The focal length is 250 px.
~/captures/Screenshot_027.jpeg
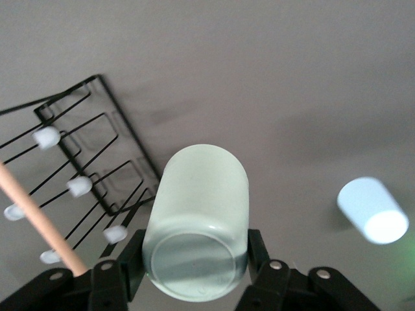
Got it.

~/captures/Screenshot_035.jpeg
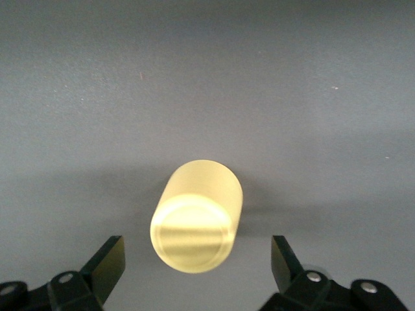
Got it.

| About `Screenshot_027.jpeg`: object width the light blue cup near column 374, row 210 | 3 inches |
